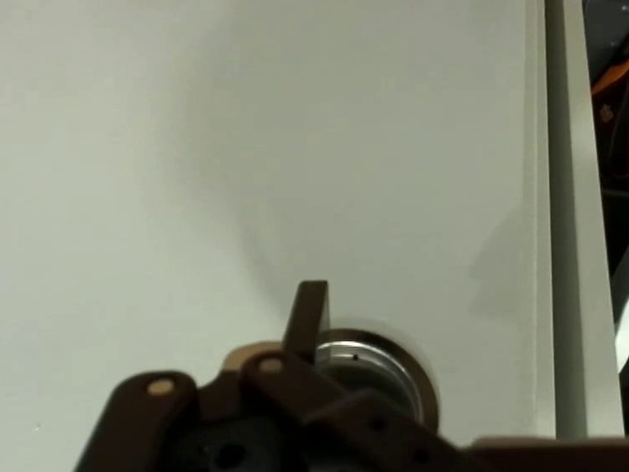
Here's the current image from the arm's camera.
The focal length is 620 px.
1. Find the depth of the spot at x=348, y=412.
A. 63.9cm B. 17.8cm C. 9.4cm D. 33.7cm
C.
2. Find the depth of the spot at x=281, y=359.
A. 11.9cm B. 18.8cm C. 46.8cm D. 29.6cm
A.
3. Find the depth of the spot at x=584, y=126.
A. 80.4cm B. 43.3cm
B.
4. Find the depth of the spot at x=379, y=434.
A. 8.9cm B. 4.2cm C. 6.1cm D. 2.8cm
A.
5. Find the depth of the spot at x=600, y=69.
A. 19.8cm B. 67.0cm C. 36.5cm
B.
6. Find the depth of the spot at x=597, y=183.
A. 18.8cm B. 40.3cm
B.
